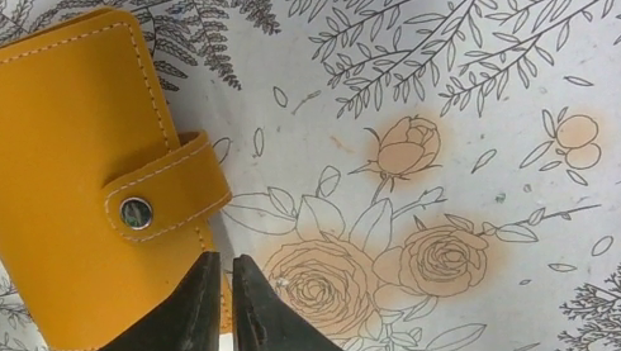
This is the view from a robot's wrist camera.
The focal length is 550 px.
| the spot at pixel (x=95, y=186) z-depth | 15.3 cm |
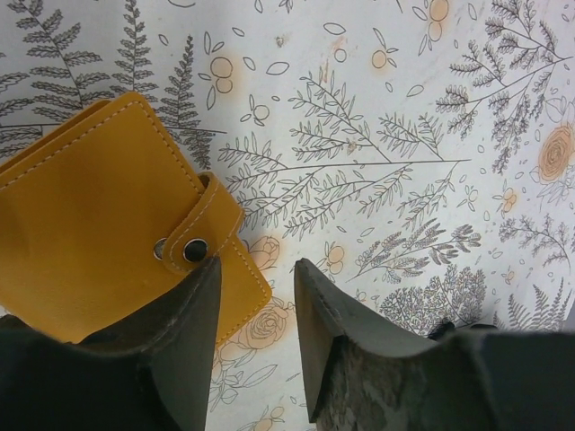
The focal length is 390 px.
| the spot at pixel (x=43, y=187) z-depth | 11.3 cm |
